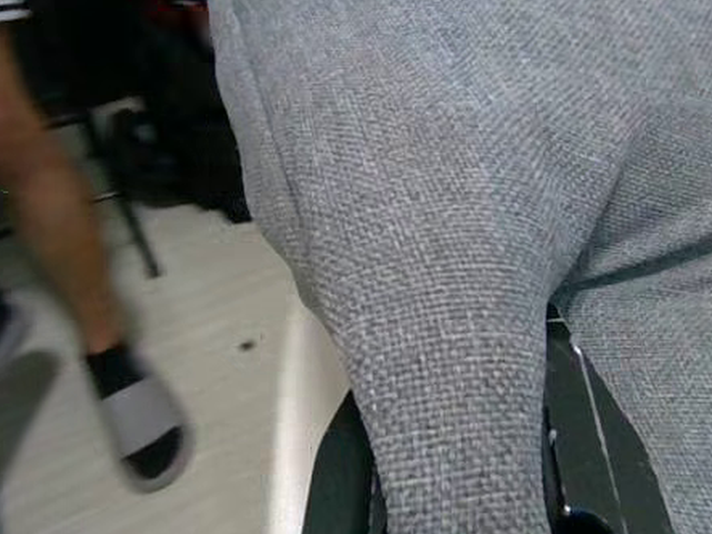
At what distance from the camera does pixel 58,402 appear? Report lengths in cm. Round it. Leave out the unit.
105
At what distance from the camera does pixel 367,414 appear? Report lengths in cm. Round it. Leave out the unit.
7
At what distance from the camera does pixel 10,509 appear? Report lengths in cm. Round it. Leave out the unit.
96
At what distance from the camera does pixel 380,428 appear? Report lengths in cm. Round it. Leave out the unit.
7
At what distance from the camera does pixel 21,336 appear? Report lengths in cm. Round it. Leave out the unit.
93
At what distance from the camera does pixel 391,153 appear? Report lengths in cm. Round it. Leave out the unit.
9
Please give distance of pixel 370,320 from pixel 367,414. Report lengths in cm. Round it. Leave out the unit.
1
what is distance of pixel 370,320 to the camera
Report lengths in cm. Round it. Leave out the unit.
7
